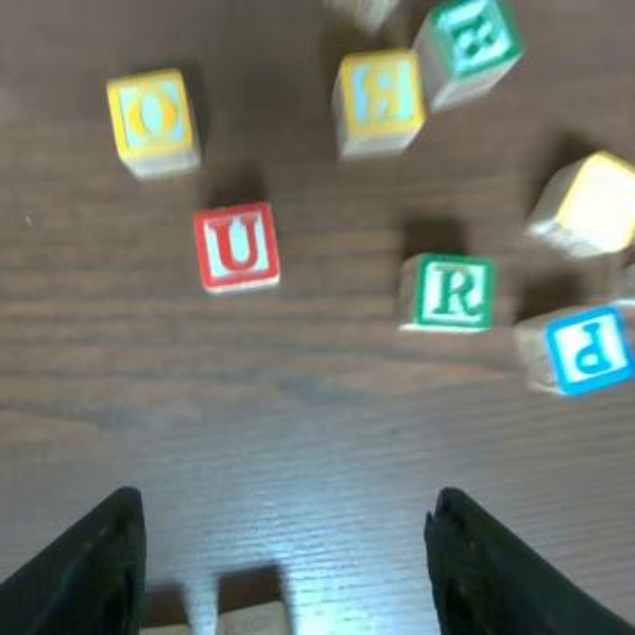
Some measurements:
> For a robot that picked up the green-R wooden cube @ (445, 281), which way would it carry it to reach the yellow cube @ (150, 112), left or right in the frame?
Left.
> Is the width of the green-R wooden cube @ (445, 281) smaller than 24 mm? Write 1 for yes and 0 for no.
0
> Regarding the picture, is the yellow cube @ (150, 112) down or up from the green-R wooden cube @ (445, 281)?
Up.
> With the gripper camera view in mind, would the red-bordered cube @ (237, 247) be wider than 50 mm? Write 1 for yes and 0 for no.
0
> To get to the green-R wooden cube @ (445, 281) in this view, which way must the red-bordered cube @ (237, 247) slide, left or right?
Right.
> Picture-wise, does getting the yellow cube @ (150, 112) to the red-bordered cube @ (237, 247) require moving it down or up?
Down.
